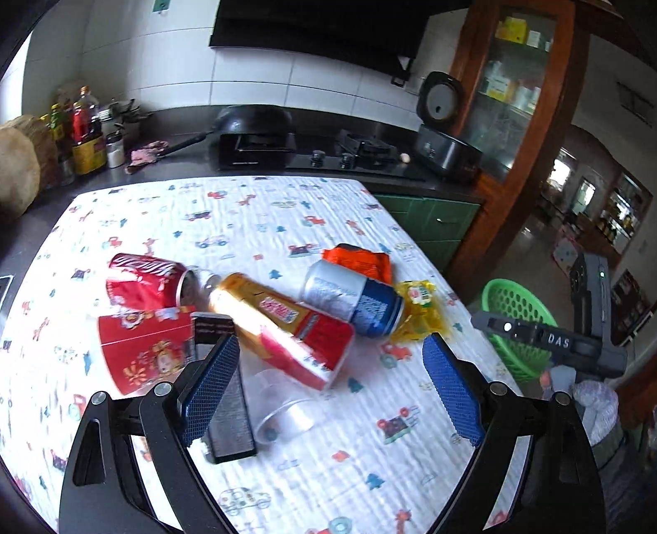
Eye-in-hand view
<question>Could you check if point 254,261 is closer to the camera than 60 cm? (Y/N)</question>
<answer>Y.</answer>
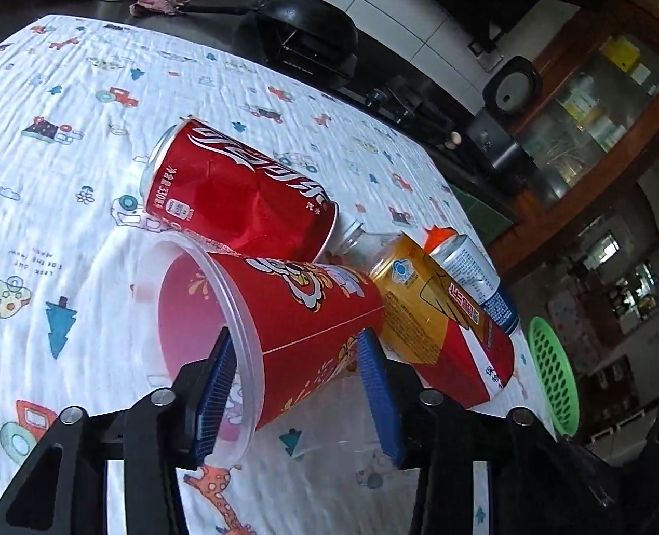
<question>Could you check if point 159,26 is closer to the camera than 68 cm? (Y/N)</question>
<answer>Y.</answer>
